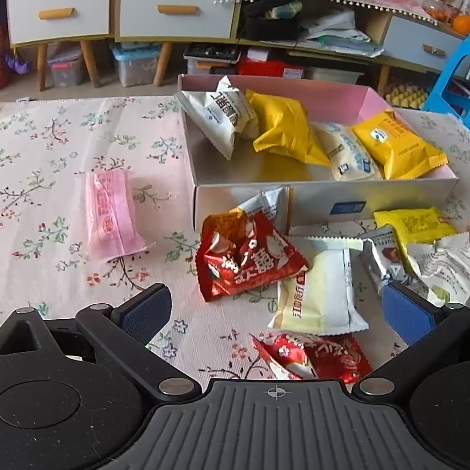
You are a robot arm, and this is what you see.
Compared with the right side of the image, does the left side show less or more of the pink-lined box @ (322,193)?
less
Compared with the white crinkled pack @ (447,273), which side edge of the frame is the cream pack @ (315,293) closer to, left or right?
left
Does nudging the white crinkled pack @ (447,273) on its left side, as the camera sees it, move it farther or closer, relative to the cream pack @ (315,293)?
farther
